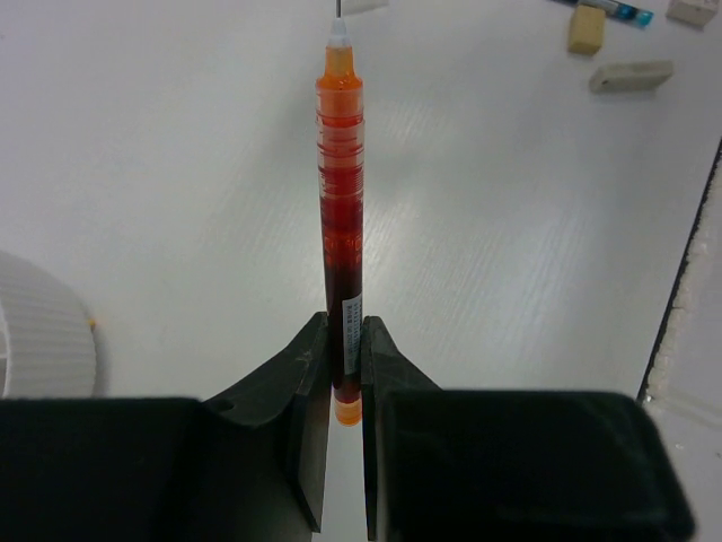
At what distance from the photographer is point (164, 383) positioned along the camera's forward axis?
274 millimetres

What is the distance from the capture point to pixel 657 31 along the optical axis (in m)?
0.346

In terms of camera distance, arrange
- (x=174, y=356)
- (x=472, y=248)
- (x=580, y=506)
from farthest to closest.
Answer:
(x=472, y=248) → (x=174, y=356) → (x=580, y=506)

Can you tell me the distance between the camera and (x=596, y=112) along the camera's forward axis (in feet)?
1.080

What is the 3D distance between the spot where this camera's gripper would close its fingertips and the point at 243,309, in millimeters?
155

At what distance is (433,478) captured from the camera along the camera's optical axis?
0.101 ft

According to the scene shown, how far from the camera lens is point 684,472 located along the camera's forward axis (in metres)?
0.281

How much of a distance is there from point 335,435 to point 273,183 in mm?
171

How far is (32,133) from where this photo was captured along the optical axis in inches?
11.75

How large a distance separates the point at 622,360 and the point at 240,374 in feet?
0.829

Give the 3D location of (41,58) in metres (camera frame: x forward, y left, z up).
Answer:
(0.309, 0.229, 0.155)

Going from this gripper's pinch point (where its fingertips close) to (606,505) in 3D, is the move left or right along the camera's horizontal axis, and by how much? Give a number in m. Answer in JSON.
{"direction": "right", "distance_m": 0.022}

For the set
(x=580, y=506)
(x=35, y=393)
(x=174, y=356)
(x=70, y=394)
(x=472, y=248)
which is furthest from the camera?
(x=472, y=248)

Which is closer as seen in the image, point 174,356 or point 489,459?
point 489,459

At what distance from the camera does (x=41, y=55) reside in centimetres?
31.0

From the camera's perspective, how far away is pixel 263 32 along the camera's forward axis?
324 mm

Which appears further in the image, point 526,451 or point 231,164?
point 231,164

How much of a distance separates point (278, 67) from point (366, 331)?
10.42 inches

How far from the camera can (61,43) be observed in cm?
31.3

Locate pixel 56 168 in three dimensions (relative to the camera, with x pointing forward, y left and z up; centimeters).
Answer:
(29.5, 20.8, 7.3)

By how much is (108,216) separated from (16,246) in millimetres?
61

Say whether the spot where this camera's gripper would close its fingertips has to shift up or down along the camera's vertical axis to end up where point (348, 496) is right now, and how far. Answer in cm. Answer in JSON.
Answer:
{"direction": "down", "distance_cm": 11.8}

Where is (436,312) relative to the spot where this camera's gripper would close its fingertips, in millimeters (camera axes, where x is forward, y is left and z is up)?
(144, -54, -7)

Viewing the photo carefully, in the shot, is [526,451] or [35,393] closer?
[526,451]

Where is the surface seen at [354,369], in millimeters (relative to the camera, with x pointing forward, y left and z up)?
(130, 3, -27)

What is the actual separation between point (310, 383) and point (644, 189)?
326mm

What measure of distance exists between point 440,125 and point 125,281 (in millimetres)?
241
